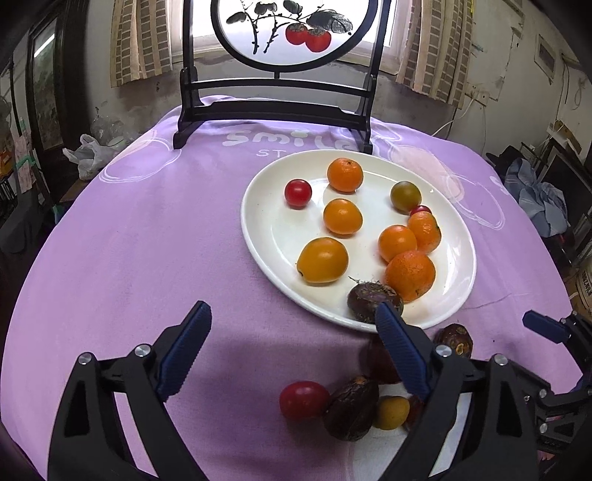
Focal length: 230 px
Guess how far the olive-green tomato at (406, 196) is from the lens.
Around 242 mm
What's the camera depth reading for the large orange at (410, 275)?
Around 157 mm
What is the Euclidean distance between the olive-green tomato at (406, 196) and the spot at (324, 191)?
Around 101 mm
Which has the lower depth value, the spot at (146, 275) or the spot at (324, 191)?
The spot at (146, 275)
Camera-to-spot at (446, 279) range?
Around 192 mm
